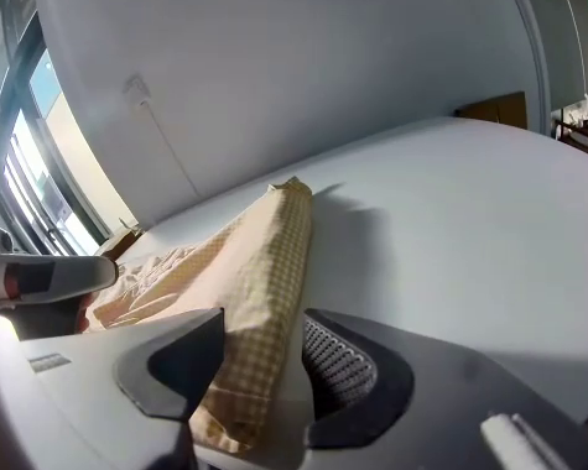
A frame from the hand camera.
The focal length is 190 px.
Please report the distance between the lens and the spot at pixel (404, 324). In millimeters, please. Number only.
114
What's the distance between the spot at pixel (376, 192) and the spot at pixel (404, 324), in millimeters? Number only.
192
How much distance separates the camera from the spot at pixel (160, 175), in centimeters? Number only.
62.8
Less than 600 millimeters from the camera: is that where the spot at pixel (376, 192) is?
yes
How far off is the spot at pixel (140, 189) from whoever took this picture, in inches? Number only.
25.6
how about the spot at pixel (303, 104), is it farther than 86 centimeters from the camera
no
